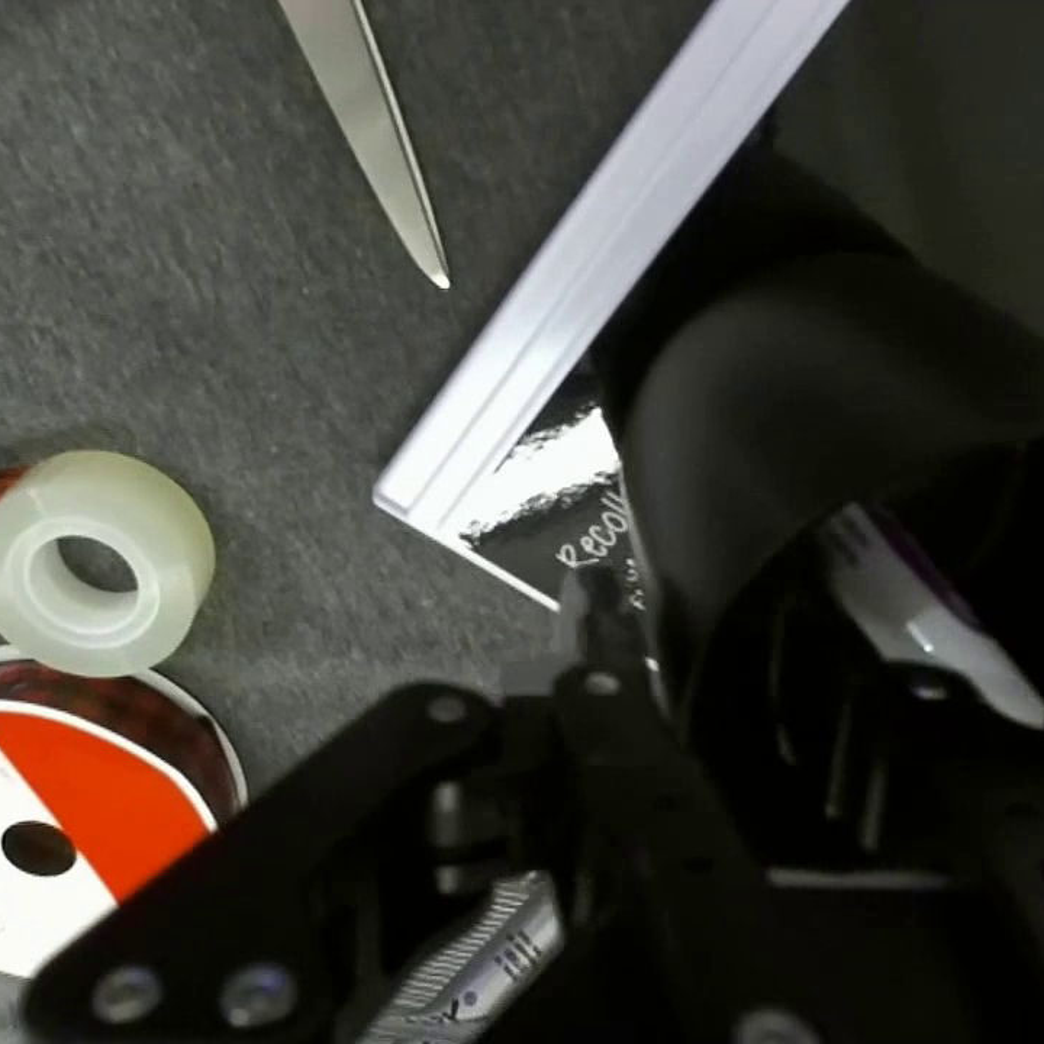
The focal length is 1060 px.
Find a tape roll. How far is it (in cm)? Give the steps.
Pixel: (89, 495)
Opposite edges: (40, 662), (141, 461)
Size in pixels = √((141 - 40)² + (662 - 461)²) = 225 px
Actual size ≈ 5.7 cm
Depth = focal length · actual size / size in pixels = 1060 · 5.7 / 225 = 26.9 cm
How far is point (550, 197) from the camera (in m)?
0.23
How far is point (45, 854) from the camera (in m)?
0.29
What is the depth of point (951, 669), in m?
0.13
